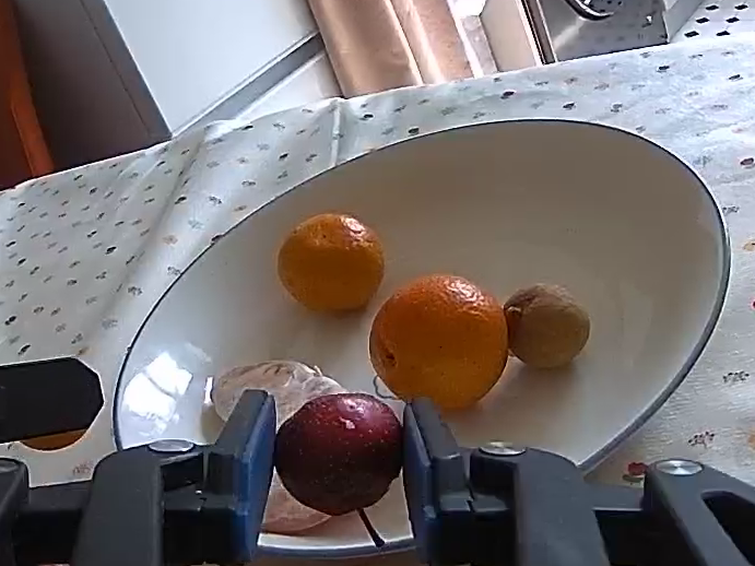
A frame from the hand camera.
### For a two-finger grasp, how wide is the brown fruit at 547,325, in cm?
About 2.5 cm across.

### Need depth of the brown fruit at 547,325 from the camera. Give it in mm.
That's 239 mm.

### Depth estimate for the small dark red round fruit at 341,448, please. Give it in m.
The depth is 0.120 m.

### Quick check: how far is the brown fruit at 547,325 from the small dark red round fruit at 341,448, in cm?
About 13.4 cm, straight-line.

